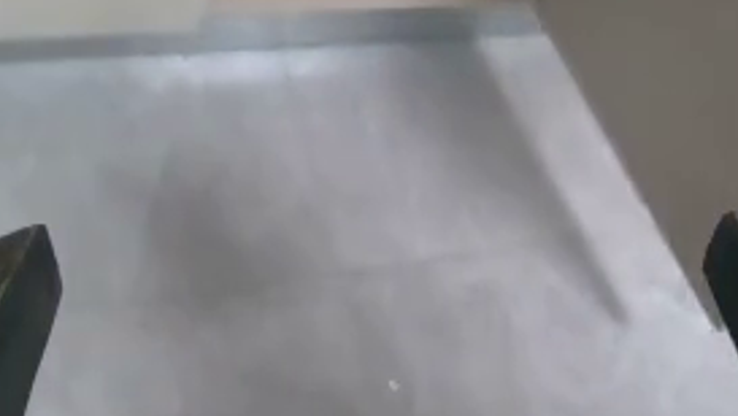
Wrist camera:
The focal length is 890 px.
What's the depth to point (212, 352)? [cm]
81.4 centimetres
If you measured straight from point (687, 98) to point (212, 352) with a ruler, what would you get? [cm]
48.6 centimetres
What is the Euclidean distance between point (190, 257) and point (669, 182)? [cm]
45.7 centimetres
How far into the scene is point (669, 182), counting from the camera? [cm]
84.2 centimetres
